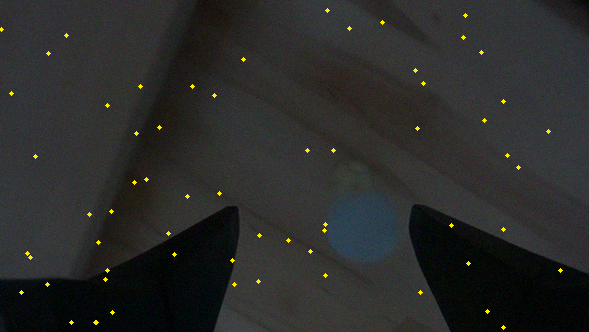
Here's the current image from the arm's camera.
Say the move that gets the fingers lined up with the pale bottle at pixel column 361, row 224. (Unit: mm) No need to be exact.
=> 12 mm right; 1 mm down
